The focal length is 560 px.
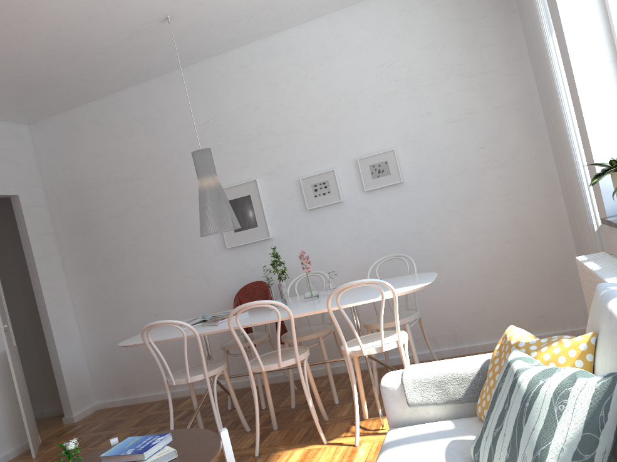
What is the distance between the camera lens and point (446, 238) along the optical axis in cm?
436

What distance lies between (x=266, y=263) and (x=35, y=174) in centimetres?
253

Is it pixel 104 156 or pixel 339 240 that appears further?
pixel 104 156

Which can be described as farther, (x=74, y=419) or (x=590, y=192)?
(x=74, y=419)

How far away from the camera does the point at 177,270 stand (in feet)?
16.8

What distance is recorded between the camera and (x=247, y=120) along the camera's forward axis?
15.7 ft

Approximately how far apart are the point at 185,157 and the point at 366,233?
179cm

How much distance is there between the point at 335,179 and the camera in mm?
4553

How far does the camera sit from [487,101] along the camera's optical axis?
420cm

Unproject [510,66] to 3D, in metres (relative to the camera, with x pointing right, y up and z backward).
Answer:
(1.49, 1.22, -4.13)

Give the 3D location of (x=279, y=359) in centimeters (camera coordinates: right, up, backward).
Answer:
(-17, -76, -328)

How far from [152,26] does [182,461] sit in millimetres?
3235

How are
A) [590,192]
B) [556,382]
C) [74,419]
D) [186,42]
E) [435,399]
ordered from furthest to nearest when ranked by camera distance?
[74,419], [186,42], [590,192], [435,399], [556,382]

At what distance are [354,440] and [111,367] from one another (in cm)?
312

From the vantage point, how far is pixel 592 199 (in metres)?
2.95

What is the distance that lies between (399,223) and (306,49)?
1629 mm

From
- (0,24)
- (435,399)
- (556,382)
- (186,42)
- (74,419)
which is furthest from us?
(74,419)

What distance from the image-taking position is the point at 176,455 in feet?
5.45

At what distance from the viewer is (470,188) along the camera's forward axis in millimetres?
4284

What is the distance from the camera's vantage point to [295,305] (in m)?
3.71

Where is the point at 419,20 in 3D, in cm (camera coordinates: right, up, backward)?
(85, 163, -430)

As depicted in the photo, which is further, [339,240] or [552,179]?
[339,240]

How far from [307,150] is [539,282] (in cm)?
210
